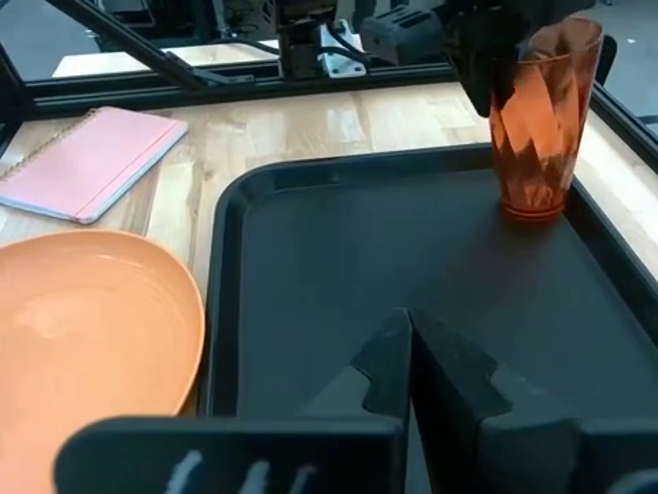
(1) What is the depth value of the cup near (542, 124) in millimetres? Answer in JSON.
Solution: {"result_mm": 342}
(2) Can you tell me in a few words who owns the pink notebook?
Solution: Can't tell from the photo.
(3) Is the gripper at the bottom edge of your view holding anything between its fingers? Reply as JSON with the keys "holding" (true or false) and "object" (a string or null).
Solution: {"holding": false, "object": null}
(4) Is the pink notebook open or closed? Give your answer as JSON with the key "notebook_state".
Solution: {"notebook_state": "closed"}
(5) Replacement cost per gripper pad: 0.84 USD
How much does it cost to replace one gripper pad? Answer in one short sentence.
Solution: Replacing one gripper pad costs 0.84 USD.
